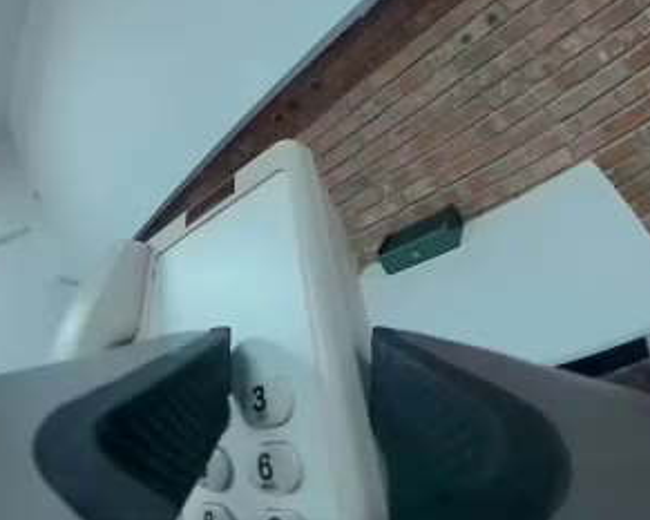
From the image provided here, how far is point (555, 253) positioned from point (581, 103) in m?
0.427

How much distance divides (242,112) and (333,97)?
302 mm

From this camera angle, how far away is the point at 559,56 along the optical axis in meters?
0.654

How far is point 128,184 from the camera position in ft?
4.891

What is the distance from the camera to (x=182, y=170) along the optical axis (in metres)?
1.257

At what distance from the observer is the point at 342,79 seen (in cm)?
92.8

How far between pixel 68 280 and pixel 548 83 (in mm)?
3207

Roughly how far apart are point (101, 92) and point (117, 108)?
14.9 centimetres

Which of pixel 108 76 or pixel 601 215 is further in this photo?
pixel 108 76

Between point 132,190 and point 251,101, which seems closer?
point 251,101

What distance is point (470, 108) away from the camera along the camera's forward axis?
822 mm

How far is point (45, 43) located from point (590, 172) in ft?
8.468

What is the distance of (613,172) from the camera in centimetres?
74.2

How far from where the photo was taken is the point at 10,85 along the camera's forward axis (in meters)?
1.738

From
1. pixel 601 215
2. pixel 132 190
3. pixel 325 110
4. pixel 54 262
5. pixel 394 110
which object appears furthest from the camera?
pixel 54 262

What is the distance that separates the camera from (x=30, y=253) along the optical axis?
7.198 feet

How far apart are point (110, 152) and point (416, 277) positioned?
5.000 ft

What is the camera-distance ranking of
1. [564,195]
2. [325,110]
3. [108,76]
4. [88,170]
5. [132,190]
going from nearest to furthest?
[564,195]
[325,110]
[108,76]
[132,190]
[88,170]

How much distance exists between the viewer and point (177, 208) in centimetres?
160.8

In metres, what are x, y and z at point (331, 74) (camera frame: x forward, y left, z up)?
(0.934, -0.028, 0.566)

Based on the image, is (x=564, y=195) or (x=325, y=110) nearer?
(x=564, y=195)

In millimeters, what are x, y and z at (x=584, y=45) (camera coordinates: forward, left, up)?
(613, -660, 479)

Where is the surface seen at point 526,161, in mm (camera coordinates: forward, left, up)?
(833, -556, 243)
